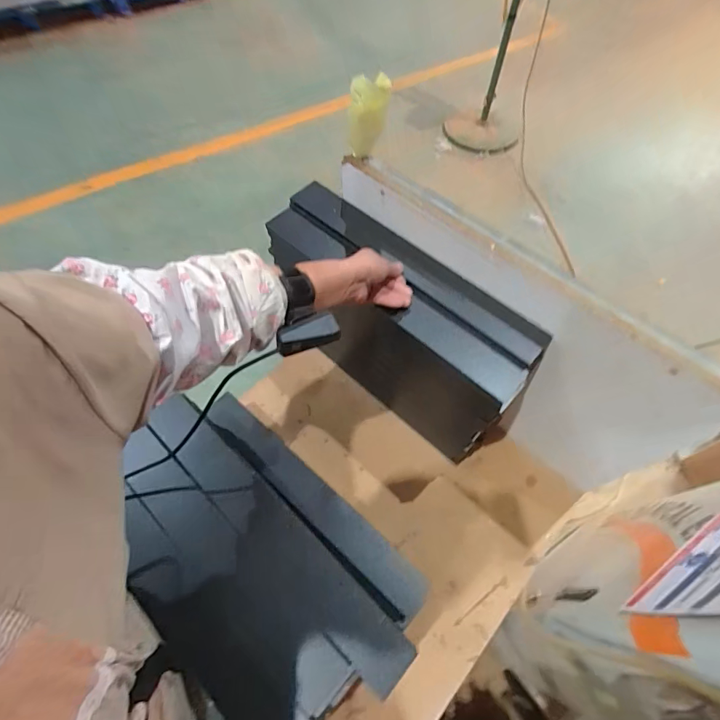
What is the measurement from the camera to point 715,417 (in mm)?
464

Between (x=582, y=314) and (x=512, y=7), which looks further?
(x=512, y=7)

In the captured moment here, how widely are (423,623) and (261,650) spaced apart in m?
0.308

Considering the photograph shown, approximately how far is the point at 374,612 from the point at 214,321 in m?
0.375

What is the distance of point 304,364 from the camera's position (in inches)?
34.13

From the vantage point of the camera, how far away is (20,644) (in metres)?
0.201

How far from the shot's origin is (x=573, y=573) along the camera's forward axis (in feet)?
2.954

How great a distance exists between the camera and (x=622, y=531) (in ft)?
3.098

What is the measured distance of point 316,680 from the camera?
1.454 ft

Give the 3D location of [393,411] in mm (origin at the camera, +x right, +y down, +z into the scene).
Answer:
(66, 102, 833)

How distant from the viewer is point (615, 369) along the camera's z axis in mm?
520

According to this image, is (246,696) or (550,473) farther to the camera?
(550,473)

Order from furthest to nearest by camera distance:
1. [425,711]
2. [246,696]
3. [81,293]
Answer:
[425,711], [246,696], [81,293]

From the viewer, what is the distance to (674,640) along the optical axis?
1.500 ft

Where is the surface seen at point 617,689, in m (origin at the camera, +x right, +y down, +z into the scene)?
(0.380, 0.487, 0.619)

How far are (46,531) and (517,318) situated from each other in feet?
1.786

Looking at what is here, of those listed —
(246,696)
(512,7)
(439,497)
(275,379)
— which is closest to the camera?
(246,696)

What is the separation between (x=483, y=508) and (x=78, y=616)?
653mm

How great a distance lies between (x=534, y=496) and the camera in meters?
0.758

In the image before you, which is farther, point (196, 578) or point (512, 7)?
point (512, 7)

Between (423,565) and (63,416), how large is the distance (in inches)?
24.22

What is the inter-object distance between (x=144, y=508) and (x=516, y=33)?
247.6cm

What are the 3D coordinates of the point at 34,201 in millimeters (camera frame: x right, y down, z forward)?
(-1722, -837, 2214)
